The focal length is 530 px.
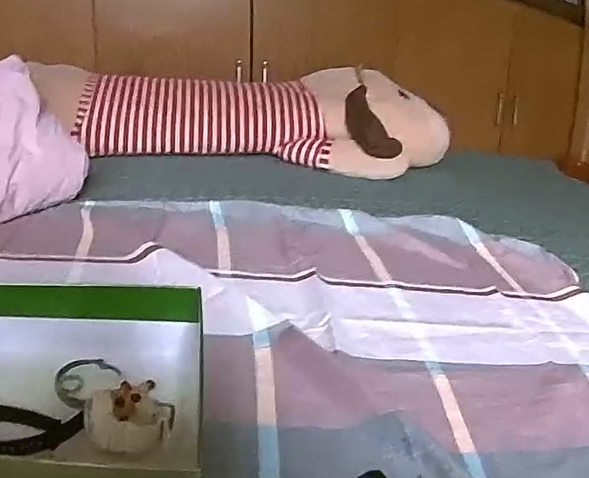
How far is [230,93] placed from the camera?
1122mm

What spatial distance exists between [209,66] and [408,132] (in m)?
0.510

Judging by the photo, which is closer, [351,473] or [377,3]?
[351,473]

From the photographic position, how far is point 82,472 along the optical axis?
0.810ft

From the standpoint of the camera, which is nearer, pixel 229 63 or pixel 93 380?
pixel 93 380

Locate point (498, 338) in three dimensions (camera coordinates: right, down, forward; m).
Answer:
(0.235, 0.098, 0.565)

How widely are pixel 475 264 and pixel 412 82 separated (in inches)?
31.14

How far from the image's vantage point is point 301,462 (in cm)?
36.6

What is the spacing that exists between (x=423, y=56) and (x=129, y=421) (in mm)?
1295

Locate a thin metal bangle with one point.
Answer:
(82, 374)

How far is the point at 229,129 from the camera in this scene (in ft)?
3.581

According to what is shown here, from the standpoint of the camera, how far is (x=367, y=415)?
16.08 inches

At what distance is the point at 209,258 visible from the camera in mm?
649

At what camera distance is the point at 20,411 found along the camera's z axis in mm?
340

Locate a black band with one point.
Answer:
[8,431]

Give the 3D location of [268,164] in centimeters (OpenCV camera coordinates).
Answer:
(-4.7, -14.7, 106.5)

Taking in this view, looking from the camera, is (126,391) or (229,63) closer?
(126,391)

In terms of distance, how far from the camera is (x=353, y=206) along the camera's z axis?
892 millimetres

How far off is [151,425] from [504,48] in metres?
1.459
